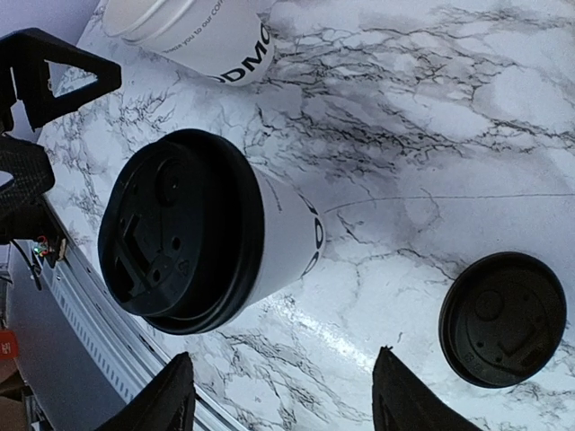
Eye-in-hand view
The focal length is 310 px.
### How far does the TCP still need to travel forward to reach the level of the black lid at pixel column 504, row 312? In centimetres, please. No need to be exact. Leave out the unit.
4

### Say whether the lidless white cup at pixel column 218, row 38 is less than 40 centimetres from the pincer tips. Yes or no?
yes

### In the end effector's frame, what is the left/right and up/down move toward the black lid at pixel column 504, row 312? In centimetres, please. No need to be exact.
13 to the right, 3 down

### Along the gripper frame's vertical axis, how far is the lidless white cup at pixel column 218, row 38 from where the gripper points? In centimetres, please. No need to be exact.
11 up

